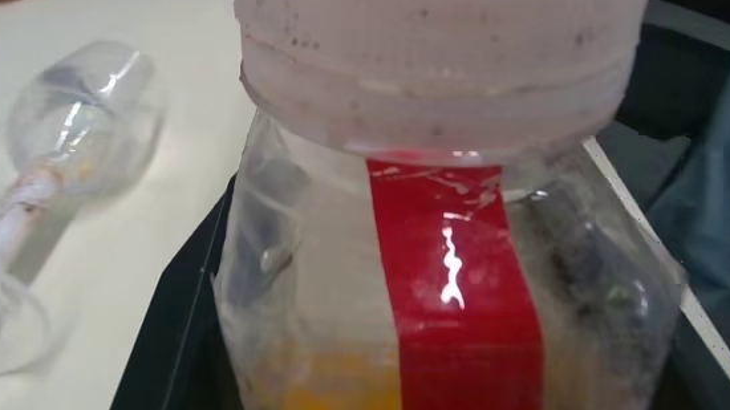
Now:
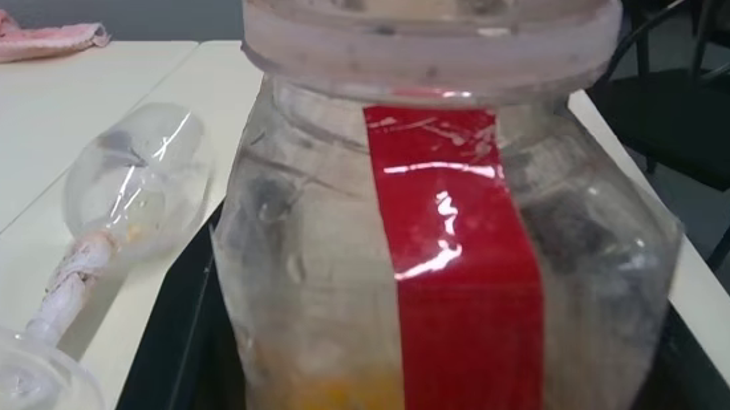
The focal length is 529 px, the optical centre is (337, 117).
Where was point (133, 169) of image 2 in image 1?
[79, 105]
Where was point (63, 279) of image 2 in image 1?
[6, 209]
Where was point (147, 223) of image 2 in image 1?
[95, 158]
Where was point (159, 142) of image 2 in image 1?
[107, 79]
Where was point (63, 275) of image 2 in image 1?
[6, 205]
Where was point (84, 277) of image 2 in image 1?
[29, 208]
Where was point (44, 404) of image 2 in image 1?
out of view
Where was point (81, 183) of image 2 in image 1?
[25, 119]
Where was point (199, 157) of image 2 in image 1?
[150, 97]
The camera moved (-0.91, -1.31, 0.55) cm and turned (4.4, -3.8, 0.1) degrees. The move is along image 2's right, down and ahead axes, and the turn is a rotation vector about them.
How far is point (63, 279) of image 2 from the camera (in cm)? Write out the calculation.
In image 1: (6, 209)
Lens distortion: small
Corrected for the turn = (6, 209) rotated by (-4.4, 3.8, -0.1) degrees = (48, 248)
Parallax in y = 248 - 279 = -31 px
Pixels from centre = 248 - 117 = 131 px
Depth = (focal length * move down - pixels from centre * move ahead) / parallax = (529 * (-1.31) - 131 * 0.55) / (-31) = (-692.99 - 72.05) / (-31) = -765.04 / (-31) = 24.7 cm
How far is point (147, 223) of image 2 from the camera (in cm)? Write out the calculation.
In image 1: (95, 158)
Lens distortion: small
Corrected for the turn = (95, 158) rotated by (-4.4, 3.8, -0.1) degrees = (134, 198)
Parallax in y = 198 - 223 = -25 px
Pixels from centre = 198 - 117 = 81 px
Depth = (focal length * move down - pixels from centre * move ahead) / parallax = (529 * (-1.31) - 81 * 0.55) / (-25) = (-692.99 - 44.55) / (-25) = -737.54 / (-25) = 29.5 cm
